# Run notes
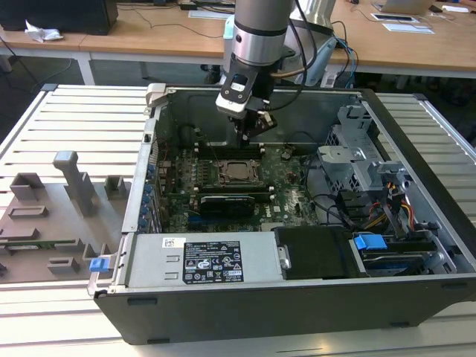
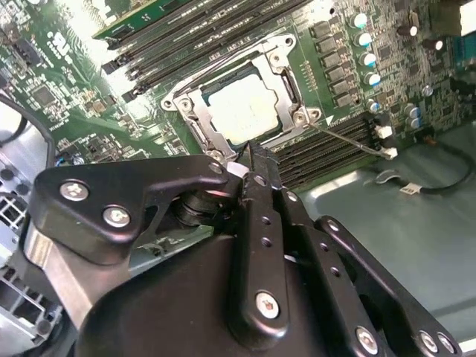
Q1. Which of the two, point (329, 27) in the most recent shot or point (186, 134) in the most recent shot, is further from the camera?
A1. point (186, 134) in the most recent shot

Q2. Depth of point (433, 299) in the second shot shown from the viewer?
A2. 15.1 centimeters

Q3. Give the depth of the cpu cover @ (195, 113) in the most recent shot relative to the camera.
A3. 21.3 centimeters

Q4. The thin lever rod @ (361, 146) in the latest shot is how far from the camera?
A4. 23.3 centimeters

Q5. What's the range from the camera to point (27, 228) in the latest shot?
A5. 7.1 centimeters

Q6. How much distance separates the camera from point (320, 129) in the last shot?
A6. 22.6 centimeters

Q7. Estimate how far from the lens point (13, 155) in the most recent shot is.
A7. 24.1 centimeters

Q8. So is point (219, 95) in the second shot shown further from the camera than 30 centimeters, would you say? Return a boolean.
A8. false

